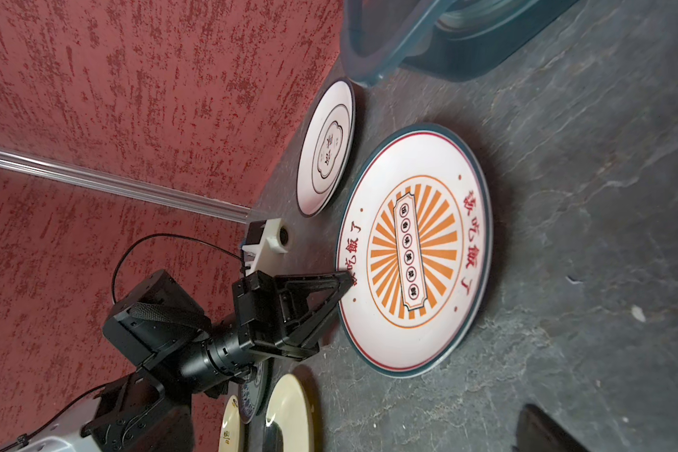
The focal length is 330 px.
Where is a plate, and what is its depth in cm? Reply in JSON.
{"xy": [414, 238], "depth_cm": 25.9}
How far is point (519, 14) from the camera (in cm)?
18.7
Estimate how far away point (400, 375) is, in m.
0.234
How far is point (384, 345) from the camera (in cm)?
26.1
